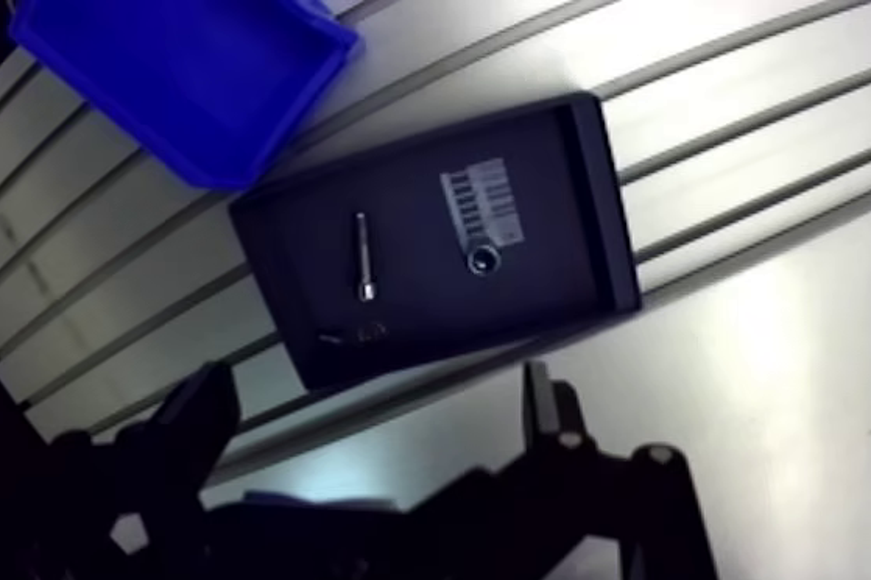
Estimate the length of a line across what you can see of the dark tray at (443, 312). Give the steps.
Real size ≈ 20.9 cm
Edge pixels: (260, 289), (618, 198)
Size in the image = √((618 − 260)² + (289 − 198)²) = 369 px
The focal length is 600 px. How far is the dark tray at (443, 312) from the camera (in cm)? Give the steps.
Depth = focal length × real size ÷ size in the image = 600 × 20.9 ÷ 369 = 34.0 cm
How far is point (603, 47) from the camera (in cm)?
30.1
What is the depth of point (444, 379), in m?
0.390
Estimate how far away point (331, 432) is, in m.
0.401
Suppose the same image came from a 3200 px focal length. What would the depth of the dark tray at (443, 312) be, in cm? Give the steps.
Depth = focal length × real size ÷ size in the image = 3200 × 20.9 ÷ 369 = 181.2 cm
